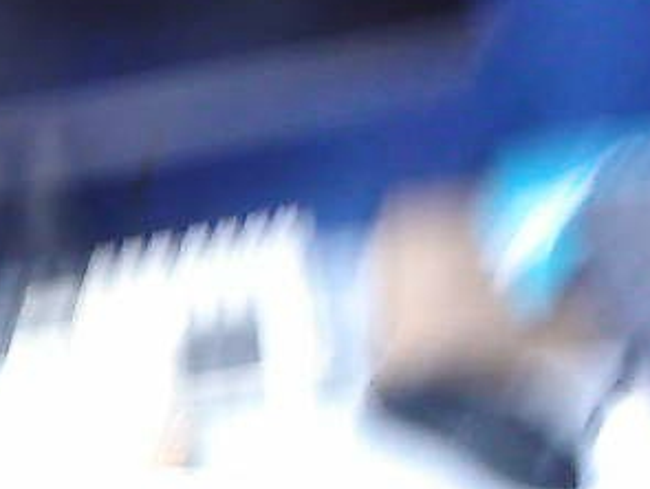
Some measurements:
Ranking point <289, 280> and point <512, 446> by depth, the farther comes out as point <289, 280>.
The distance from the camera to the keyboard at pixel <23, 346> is 59.7 cm.
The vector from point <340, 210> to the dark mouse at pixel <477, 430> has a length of 25.5 cm.
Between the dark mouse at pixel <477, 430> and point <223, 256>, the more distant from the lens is point <223, 256>.
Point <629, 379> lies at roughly 47.2 cm from the camera.
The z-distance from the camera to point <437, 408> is 50.9 cm.
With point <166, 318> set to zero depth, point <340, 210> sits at 11.4 cm.
